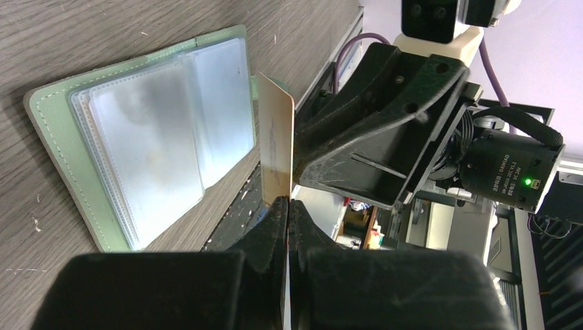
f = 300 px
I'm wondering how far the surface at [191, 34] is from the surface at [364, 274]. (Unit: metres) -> I get 0.189 m.
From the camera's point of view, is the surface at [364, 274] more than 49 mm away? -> no
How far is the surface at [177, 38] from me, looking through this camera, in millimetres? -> 172 mm, roughly.
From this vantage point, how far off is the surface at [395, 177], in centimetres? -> About 19.0 cm.
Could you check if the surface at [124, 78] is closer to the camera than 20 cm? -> yes
